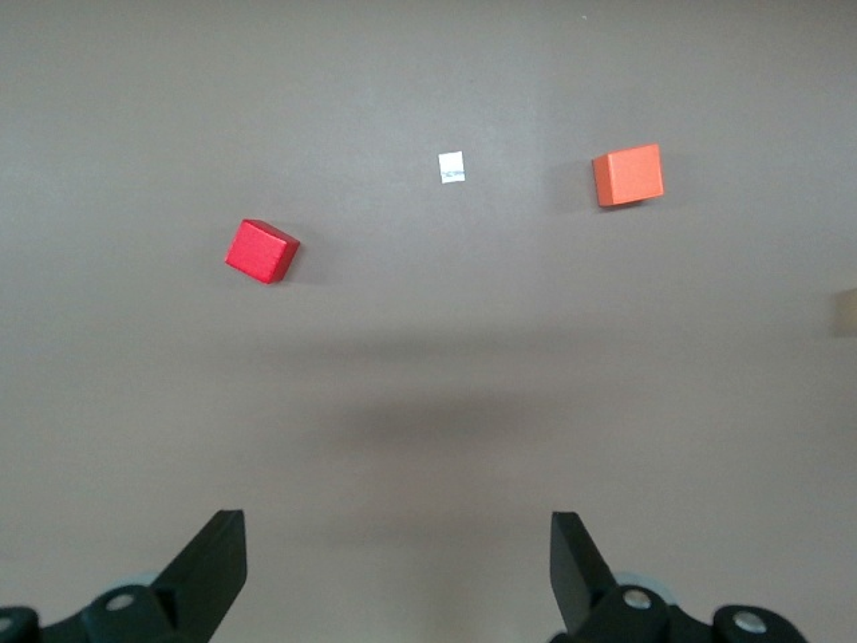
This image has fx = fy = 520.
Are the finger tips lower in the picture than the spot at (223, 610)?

No.

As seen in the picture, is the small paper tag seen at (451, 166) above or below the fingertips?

The small paper tag seen at (451, 166) appears above the fingertips in the picture.

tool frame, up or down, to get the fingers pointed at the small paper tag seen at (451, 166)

Go up.

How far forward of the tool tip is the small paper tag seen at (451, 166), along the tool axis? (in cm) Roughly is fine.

Roughly 39 centimeters.

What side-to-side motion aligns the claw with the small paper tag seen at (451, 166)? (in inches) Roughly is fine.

That's 1 inch to the right.

